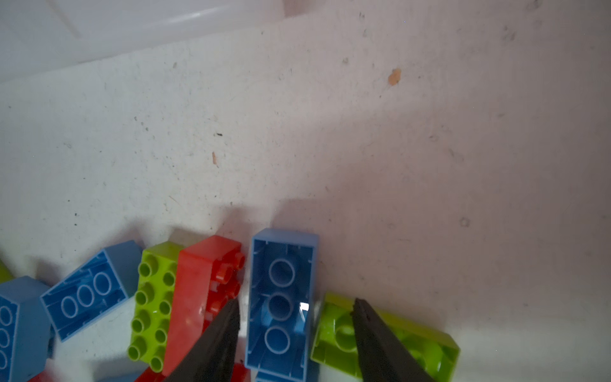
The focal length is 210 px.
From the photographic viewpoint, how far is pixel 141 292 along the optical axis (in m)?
0.126

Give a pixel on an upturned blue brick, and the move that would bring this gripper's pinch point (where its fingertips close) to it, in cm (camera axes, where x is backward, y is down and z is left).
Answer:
[281,298], offset (-1.9, 0.3, 0.5)

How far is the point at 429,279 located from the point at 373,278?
28 mm

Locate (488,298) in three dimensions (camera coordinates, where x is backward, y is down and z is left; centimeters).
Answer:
(-10.6, 5.0, -9.7)

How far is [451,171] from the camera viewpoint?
10.7cm

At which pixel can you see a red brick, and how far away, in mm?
(198, 298), 110 mm

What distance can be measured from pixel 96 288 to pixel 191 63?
14.4 centimetres

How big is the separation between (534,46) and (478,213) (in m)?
0.075

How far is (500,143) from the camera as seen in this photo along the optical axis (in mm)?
102

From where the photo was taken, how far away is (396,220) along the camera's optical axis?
11.3 cm

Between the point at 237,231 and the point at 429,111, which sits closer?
the point at 429,111

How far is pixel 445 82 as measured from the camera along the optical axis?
105 mm

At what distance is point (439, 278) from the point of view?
0.361 ft

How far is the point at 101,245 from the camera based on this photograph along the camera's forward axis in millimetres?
156

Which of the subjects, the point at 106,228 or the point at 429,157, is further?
the point at 106,228

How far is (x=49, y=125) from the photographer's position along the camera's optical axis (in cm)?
16.0

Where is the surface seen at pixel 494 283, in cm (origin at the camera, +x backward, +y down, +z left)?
(-10.5, 4.3, -9.9)

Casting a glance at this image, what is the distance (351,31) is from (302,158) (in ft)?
0.221
